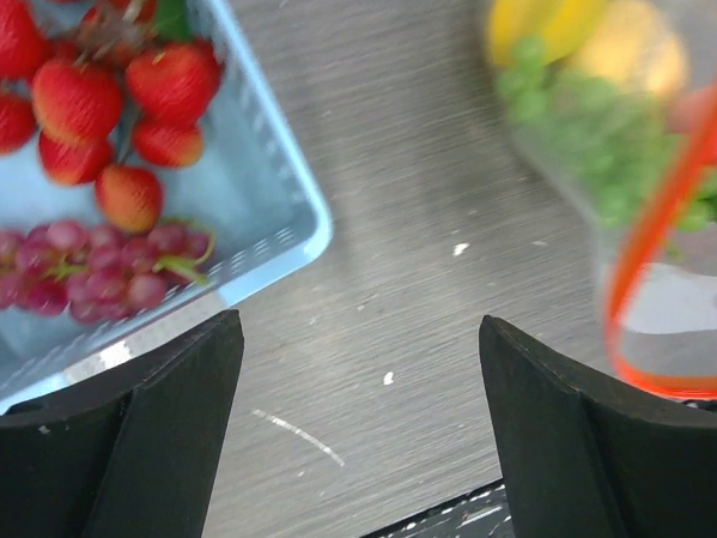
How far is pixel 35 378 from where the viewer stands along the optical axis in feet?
0.735

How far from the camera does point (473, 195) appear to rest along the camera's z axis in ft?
1.087

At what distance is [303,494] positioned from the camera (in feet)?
1.112

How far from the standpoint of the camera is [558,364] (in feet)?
0.325

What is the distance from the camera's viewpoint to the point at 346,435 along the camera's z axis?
13.35 inches

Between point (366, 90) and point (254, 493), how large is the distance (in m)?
0.287

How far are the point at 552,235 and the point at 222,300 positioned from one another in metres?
0.248

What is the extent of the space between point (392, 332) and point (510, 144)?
158 mm

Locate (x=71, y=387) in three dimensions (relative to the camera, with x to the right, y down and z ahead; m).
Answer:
(-0.053, 0.022, 0.087)

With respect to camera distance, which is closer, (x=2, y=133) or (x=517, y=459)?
(x=517, y=459)

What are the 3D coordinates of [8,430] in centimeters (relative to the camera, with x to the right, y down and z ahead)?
(-3.9, 1.8, 5.3)

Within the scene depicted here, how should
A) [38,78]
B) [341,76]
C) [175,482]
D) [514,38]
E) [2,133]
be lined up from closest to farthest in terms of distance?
1. [175,482]
2. [38,78]
3. [2,133]
4. [514,38]
5. [341,76]

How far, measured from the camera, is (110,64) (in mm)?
222

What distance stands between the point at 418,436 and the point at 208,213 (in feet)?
0.720

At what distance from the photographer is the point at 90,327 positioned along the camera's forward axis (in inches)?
10.87

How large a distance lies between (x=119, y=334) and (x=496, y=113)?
0.896 ft

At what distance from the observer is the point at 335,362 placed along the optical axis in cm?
32.9

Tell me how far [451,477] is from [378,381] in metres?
0.103

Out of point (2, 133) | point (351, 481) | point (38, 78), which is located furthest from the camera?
point (351, 481)

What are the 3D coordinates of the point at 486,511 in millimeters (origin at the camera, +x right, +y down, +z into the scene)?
(103, 195, 374)

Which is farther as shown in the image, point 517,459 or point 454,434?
point 454,434

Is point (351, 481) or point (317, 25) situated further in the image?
point (351, 481)

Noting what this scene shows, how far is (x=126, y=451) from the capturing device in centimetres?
7.7
